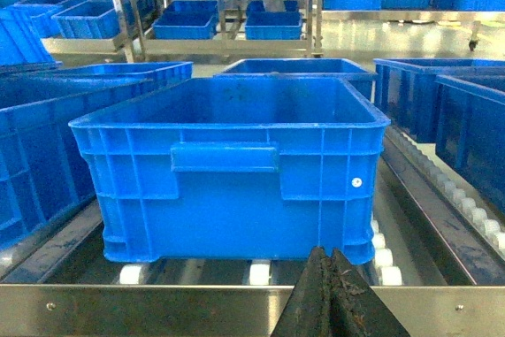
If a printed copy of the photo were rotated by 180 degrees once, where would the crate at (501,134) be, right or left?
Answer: left
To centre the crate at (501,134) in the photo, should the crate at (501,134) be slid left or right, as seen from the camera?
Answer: left
